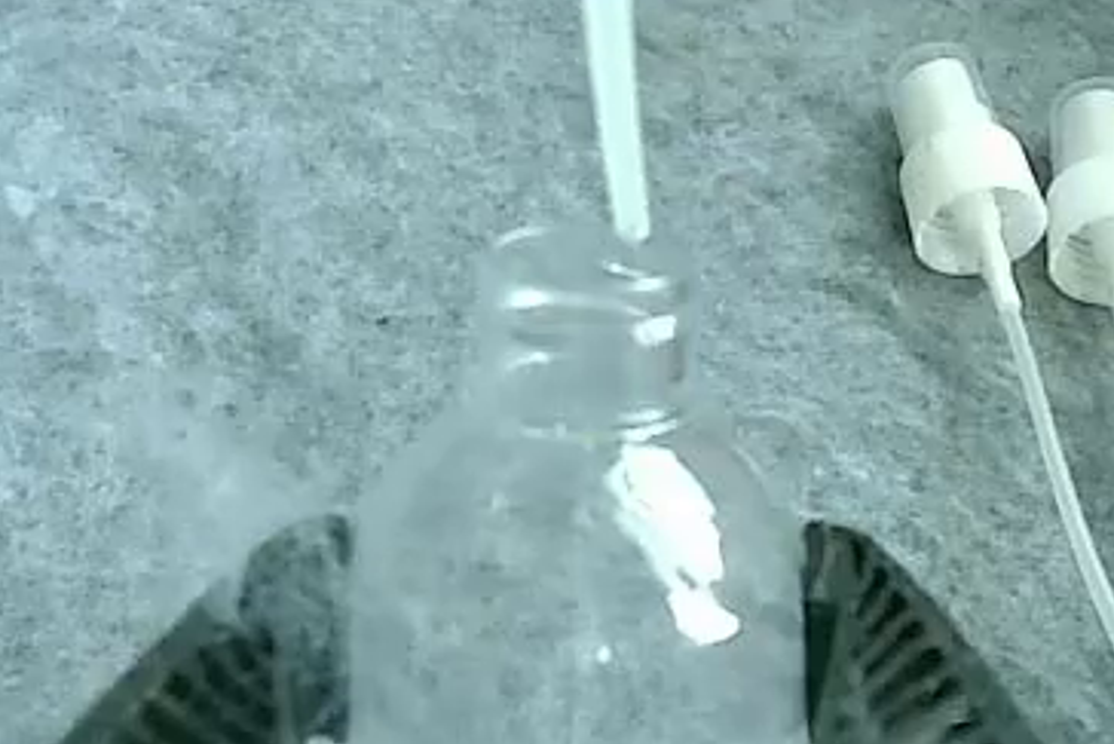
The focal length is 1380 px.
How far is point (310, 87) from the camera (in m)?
0.250
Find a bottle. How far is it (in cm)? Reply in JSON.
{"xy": [573, 724], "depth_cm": 11.2}
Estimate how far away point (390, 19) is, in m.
0.263
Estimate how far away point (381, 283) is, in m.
0.226
